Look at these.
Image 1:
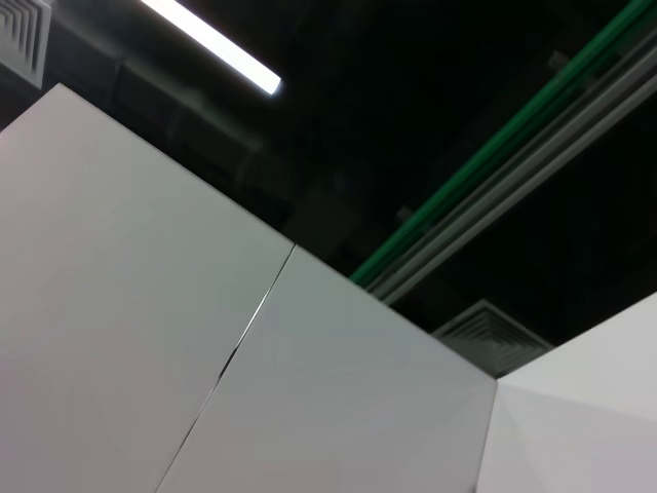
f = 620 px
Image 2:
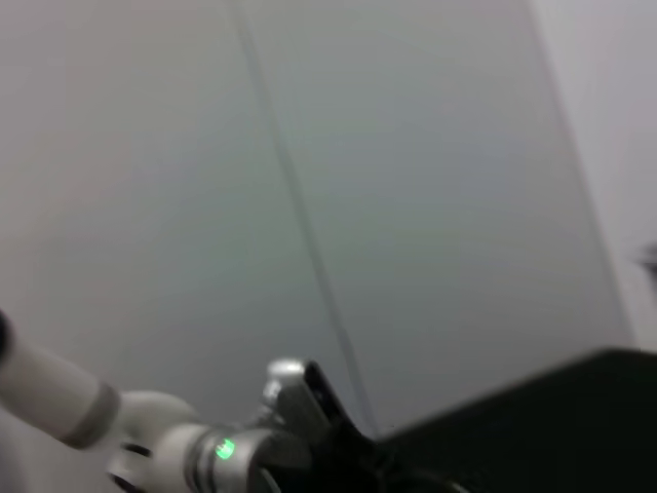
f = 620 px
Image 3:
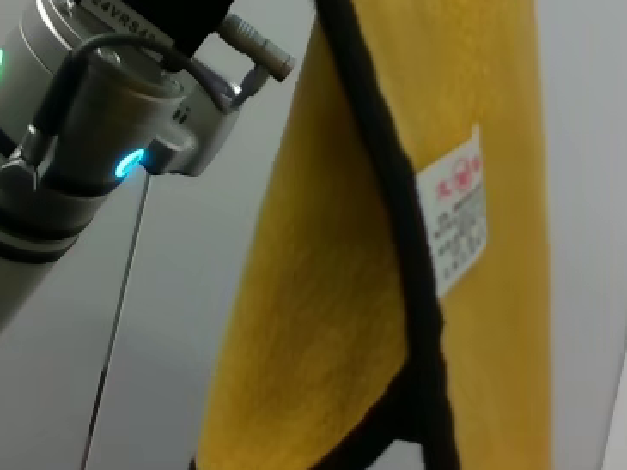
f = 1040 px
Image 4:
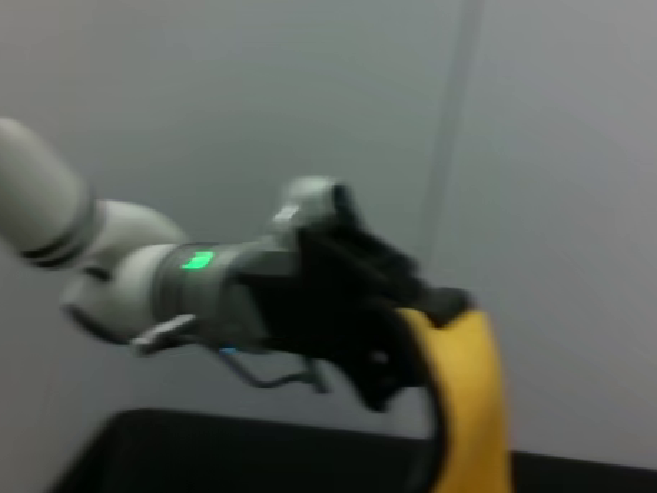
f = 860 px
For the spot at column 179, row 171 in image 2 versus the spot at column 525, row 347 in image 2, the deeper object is the spot at column 525, row 347 in image 2.
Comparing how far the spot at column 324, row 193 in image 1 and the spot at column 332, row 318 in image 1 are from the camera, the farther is the spot at column 324, row 193 in image 1.
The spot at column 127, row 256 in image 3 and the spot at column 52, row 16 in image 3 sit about 38 cm from each other.
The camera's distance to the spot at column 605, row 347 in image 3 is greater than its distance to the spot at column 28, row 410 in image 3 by 13 cm.
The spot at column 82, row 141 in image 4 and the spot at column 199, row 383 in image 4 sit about 24 cm from each other.
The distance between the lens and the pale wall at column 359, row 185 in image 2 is 85 cm.
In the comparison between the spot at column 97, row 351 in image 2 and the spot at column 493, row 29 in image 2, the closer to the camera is the spot at column 97, row 351 in image 2.
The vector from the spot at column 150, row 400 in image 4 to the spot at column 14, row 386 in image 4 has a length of 12 cm.
